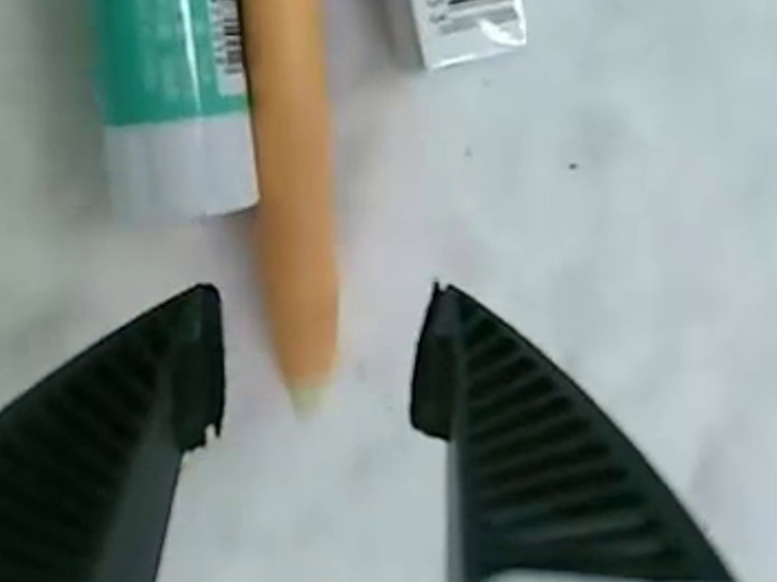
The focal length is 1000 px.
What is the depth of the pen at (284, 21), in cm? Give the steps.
True span ≈ 1.2 cm
Edges: (243, 25), (320, 18)
Apparent span = √((320 - 243)² + (25 - 18)²) = 77 px
Distance = focal length · true span / apparent span = 1000 · 1.2 / 77 = 15.6 cm
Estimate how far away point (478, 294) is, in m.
0.164
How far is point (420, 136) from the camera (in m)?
0.161
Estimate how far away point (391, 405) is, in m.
0.165
